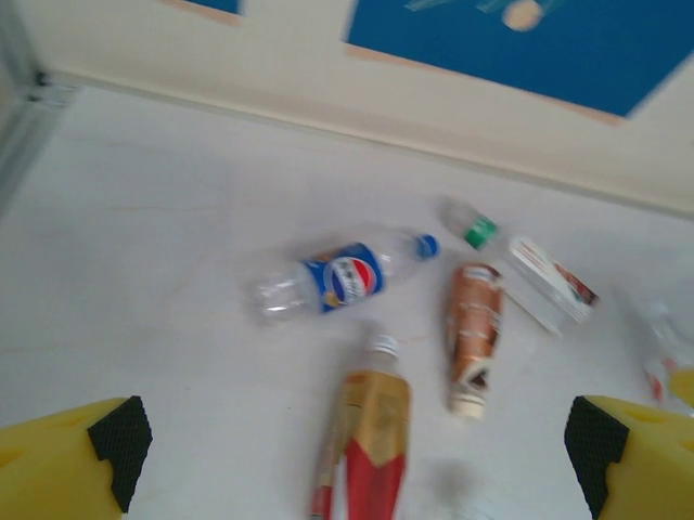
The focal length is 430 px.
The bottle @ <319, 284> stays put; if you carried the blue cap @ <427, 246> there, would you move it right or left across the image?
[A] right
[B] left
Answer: B
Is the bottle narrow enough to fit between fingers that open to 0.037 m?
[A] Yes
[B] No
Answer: B
